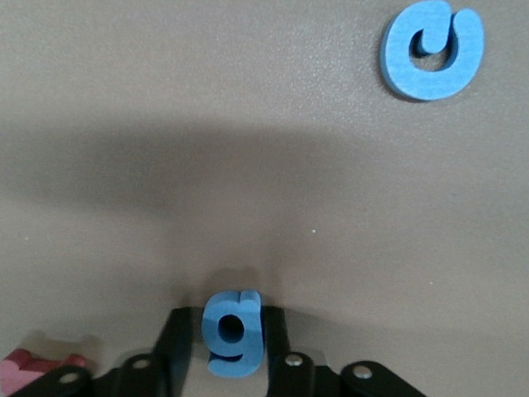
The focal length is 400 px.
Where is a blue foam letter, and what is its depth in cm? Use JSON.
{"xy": [429, 17], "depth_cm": 12.5}
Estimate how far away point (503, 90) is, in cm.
13.4
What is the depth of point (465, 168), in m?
0.140
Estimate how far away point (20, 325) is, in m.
0.161
